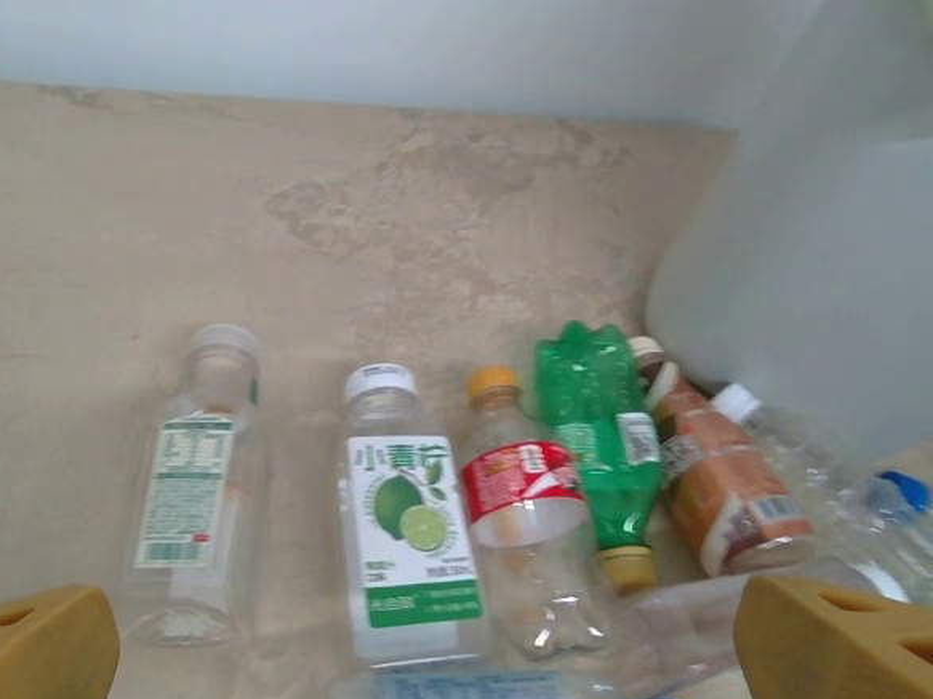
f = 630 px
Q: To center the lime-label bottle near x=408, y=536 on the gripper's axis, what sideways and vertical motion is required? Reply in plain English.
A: It's 0.005 m left and 0.120 m down in the gripper's frame.
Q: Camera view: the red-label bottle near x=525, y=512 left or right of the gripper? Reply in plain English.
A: Confirmed: right.
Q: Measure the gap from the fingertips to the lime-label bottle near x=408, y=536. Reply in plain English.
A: The lime-label bottle near x=408, y=536 is 0.199 m away.
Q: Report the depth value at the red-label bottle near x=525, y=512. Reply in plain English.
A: Depth: 0.295 m.
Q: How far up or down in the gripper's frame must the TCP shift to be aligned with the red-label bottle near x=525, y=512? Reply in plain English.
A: The up/down move of the end effector in its own frame that lines it up with the red-label bottle near x=525, y=512 is 0.114 m down.
